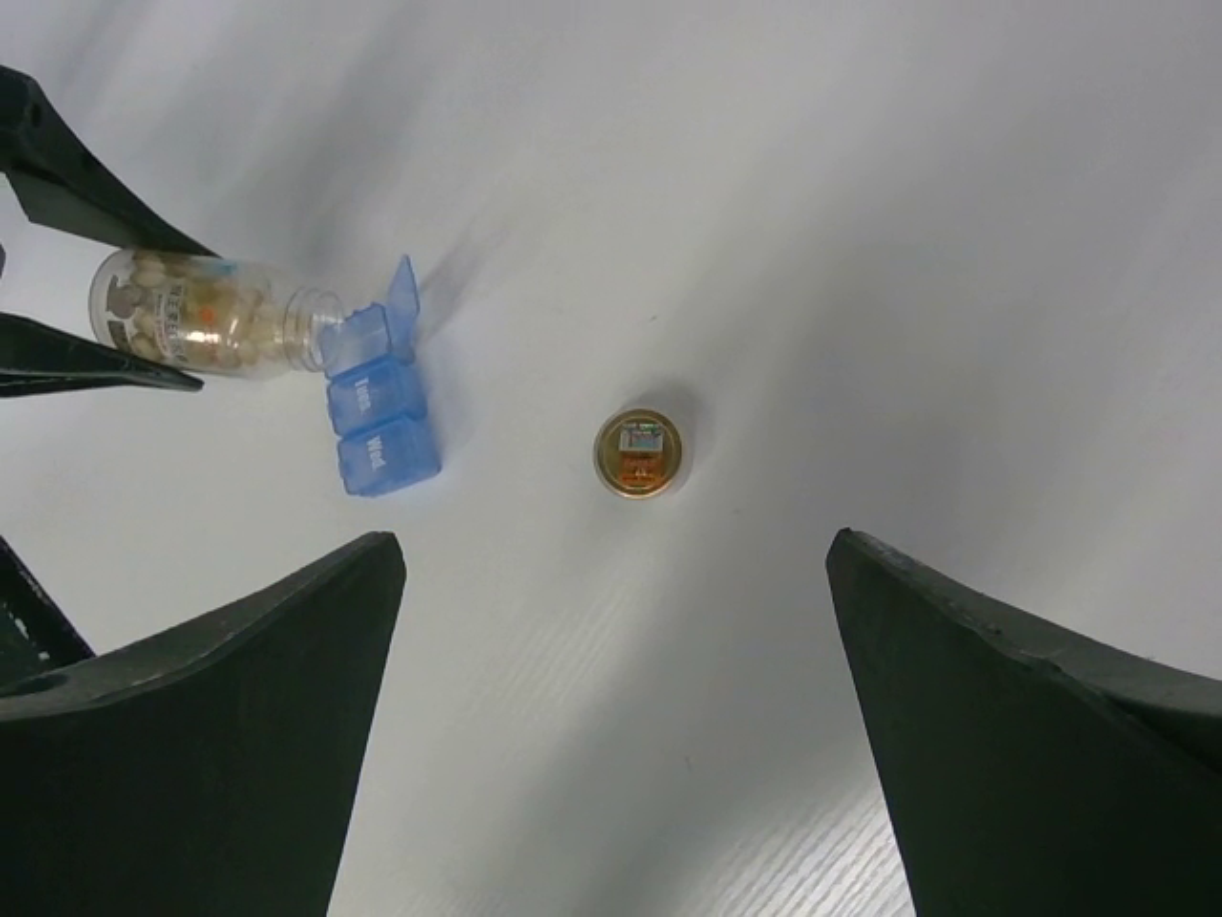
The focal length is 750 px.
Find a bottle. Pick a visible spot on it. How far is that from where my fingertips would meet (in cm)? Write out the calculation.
Where the fingertips would meet: at (613, 548), depth ≈ 14.9 cm
Bottle: at (197, 314), depth ≈ 30.2 cm
Forward = object depth - fingertip depth = 30.2 - 14.9 = 15.3 cm
Right of the fingertips ≈ -17.1 cm
Down from the fingertips ≈ -7.8 cm
Straight-line distance = √(forward² + right² + down²) = √(15.3² + (-17.1)² + (-7.8)²) = 24.2 cm
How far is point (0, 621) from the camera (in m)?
0.423
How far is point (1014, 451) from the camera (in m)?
0.273
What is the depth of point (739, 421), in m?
0.307
